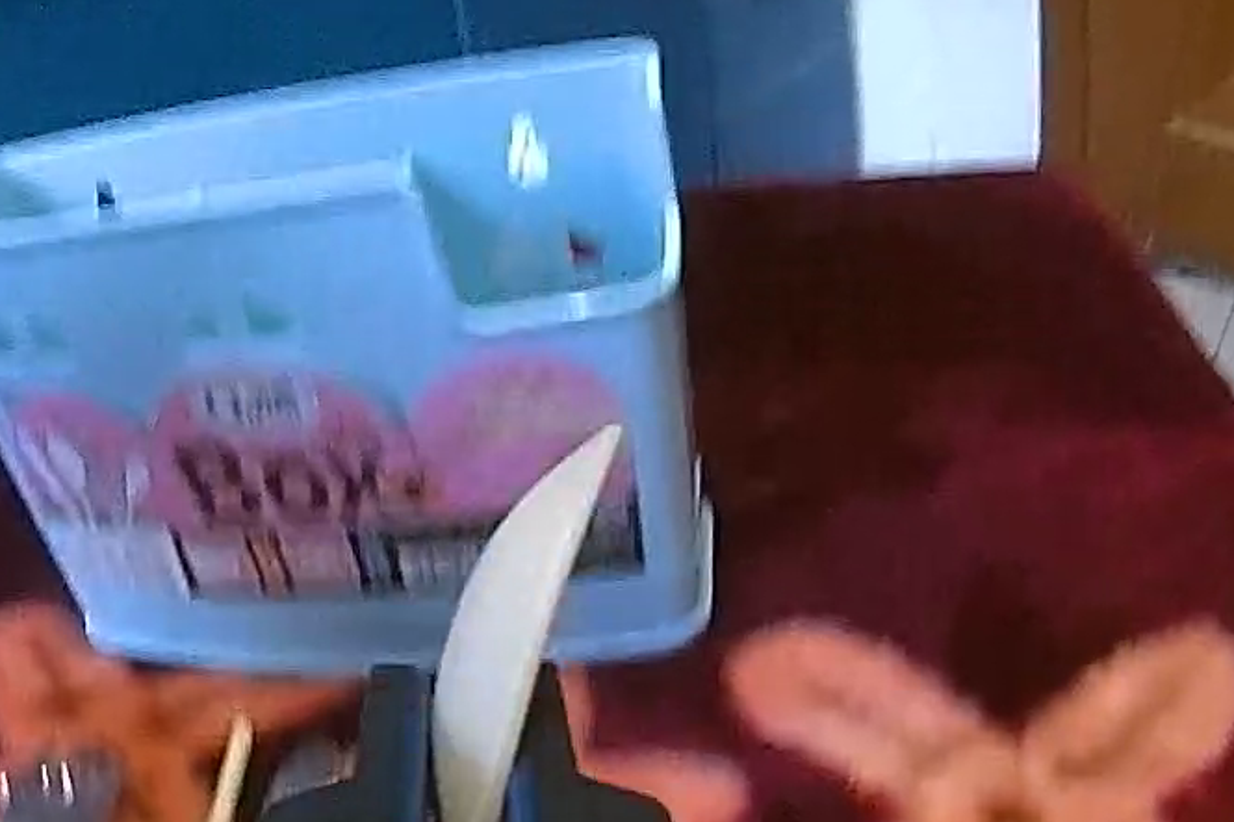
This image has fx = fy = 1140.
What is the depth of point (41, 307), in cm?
26.2
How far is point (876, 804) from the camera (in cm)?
23.1
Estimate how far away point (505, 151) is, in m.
0.28
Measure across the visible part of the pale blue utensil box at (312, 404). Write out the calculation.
Physical size ~ 16.0 cm
Edges: (271, 90), (348, 675)
Size in the image = sqrt((348 - 271)**2 + (675 - 90)**2) = 590 px
